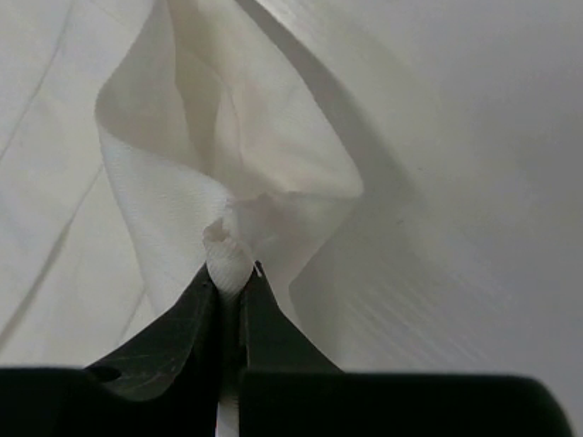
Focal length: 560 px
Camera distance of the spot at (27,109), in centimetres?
Close to 21.3 centimetres.
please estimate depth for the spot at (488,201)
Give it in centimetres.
20.7 centimetres, roughly.
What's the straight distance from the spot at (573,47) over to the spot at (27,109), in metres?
Somewhere around 0.201 metres.
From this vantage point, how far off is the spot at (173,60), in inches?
That's 7.6 inches.
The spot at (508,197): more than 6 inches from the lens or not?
Yes.
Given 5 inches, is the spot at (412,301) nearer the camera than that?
No.
